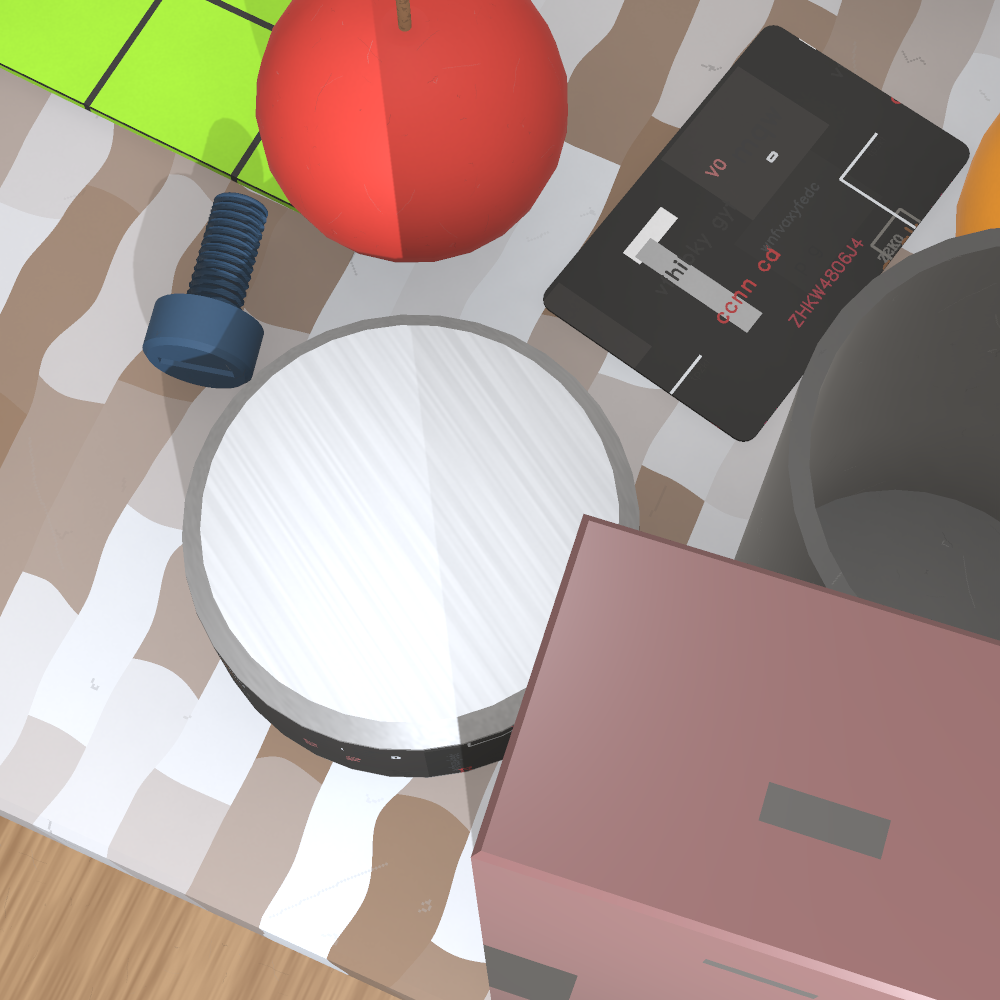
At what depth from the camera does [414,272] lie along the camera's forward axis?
0.404 m

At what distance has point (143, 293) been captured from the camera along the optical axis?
1.322 feet

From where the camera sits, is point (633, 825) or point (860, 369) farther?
point (860, 369)

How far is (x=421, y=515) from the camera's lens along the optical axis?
1.146ft

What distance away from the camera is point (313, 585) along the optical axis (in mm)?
345

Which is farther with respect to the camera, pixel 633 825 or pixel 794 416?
pixel 794 416

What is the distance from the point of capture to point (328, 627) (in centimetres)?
34.3

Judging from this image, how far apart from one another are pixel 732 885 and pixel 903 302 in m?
0.130

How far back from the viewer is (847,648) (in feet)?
0.623

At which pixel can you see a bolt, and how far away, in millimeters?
(210, 309), 377 millimeters

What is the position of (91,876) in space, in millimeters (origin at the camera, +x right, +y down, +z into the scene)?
(-275, 253, 1280)

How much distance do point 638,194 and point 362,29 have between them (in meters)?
0.080

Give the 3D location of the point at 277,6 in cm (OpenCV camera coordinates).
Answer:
(-4.9, -11.0, 42.2)

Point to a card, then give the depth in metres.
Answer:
(756, 230), 0.406 metres

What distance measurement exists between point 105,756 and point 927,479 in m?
0.170

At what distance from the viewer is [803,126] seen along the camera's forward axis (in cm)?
41.4

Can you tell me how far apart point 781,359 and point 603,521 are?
20.9cm

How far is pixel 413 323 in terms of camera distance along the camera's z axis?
0.363 meters

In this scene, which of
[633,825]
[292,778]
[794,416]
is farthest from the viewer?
[292,778]
